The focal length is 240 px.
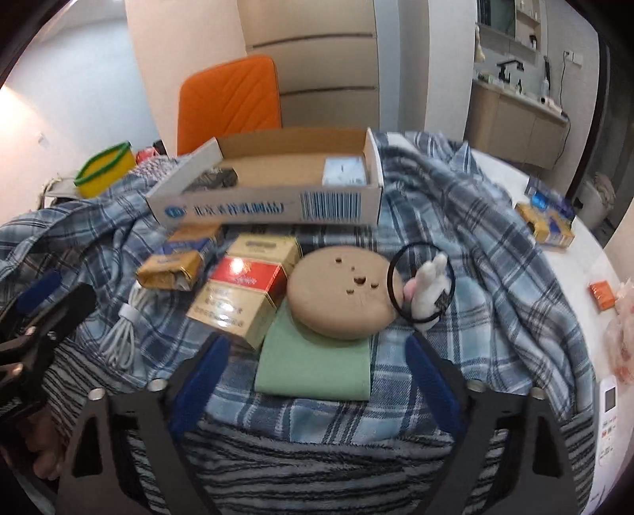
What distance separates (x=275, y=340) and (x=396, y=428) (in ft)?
0.312

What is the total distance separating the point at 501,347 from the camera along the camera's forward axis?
0.446 ft

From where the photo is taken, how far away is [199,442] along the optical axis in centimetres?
10.8

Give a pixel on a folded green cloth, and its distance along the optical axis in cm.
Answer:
(313, 372), 13.7 cm

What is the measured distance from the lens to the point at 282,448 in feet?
0.348

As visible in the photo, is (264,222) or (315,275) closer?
(315,275)

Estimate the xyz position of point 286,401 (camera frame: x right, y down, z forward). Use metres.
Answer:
(-0.018, 0.083, 0.133)

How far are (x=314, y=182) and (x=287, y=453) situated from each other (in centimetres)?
26.3

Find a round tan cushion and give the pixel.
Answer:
[337, 293]

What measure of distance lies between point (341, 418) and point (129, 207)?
0.367m

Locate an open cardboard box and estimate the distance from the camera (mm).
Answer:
(270, 206), 202 mm

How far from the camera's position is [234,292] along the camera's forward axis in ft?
0.526

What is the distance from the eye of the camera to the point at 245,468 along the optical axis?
9.1cm

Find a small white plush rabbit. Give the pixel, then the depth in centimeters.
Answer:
(426, 289), 14.4 centimeters

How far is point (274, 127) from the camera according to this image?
0.523 meters

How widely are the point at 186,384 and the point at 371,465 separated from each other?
0.089 m

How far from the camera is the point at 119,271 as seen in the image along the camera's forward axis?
212mm

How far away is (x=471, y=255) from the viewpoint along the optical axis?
18.7cm

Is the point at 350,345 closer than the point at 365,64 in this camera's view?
Yes

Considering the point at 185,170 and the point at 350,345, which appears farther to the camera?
the point at 185,170

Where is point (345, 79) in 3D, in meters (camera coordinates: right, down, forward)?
(0.117, -0.759, 0.760)
